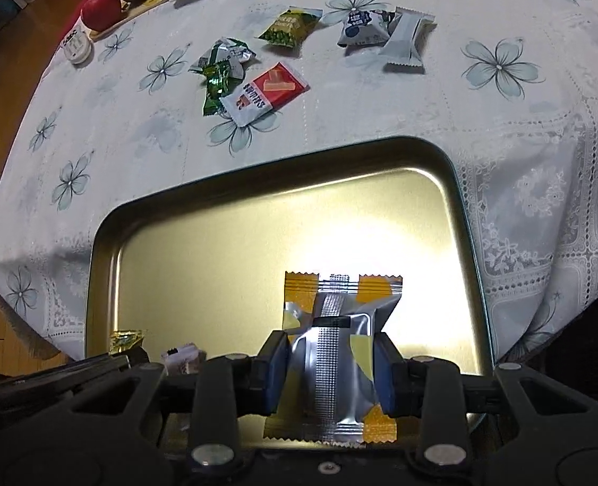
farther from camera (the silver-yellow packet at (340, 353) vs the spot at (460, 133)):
The spot at (460, 133)
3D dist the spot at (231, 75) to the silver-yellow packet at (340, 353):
341 millimetres
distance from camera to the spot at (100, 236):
333 millimetres
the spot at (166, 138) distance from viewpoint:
403 millimetres
